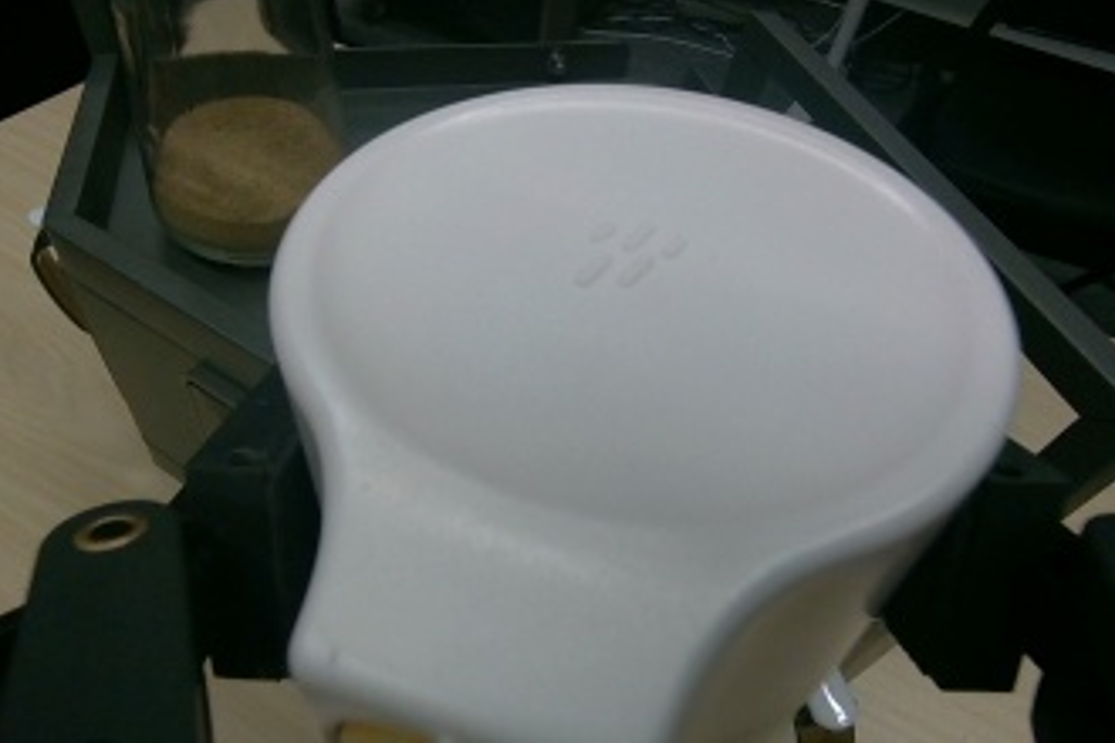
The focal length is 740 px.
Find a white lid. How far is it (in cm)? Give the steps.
Location: (643, 325)
Endpoints: (302, 412), (1008, 412)
Span in the image = 1008 − 302 = 706 px
Physical span ≈ 6.4 cm
Distance from the camera = focal length × physical span ÷ span in the image = 740 × 6.4 ÷ 706 = 6.7 cm
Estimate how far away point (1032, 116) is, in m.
1.142
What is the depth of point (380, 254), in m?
0.076
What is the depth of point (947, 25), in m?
2.176
